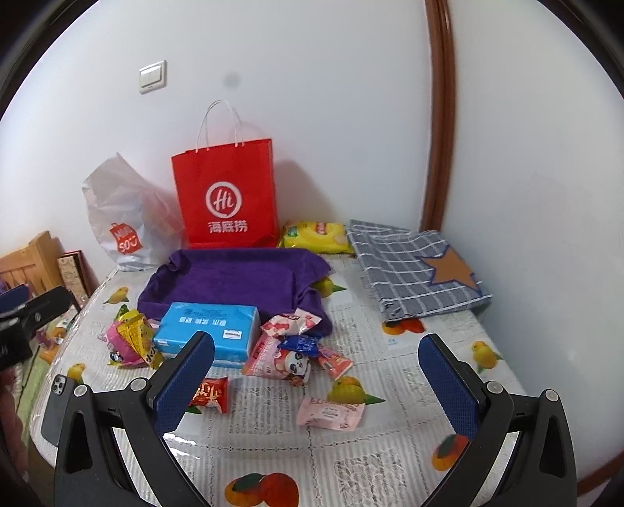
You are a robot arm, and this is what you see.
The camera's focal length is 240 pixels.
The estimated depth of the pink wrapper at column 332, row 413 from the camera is 259mm.
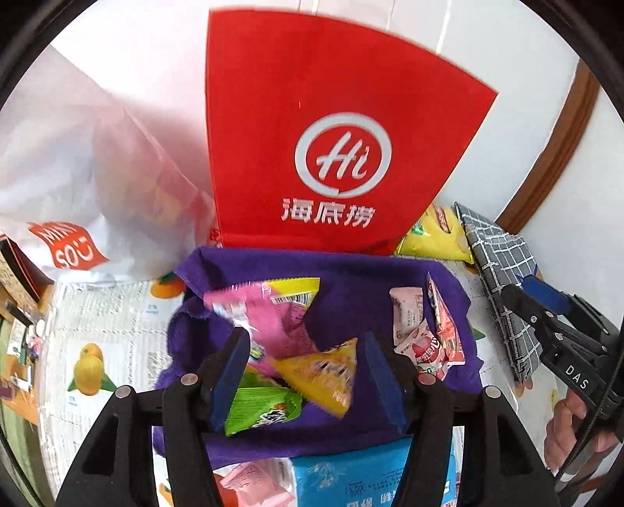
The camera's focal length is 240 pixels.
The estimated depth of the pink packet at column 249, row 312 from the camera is 188mm.
